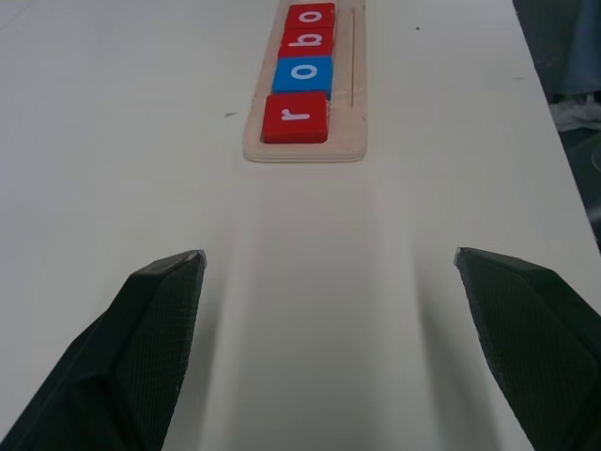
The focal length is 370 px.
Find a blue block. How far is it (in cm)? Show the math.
Pixel: (297, 74)
Opposite edges: (275, 71), (332, 78)
Size in pixels = sqrt((332 - 275)^2 + (78 - 71)^2) = 57 px
Real size: about 3.1 cm
Depth = focal length * real size / size in pixels = 370 * 3.1 / 57 = 20.1 cm
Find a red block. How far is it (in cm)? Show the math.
Pixel: (295, 119)
Opposite edges: (264, 117), (327, 117)
Size in pixels = 327 - 264 = 63 px
Real size: about 3.0 cm
Depth = focal length * real size / size in pixels = 370 * 3.0 / 63 = 17.6 cm
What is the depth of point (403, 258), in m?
0.145
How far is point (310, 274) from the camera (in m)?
0.146
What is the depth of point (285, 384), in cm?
12.4
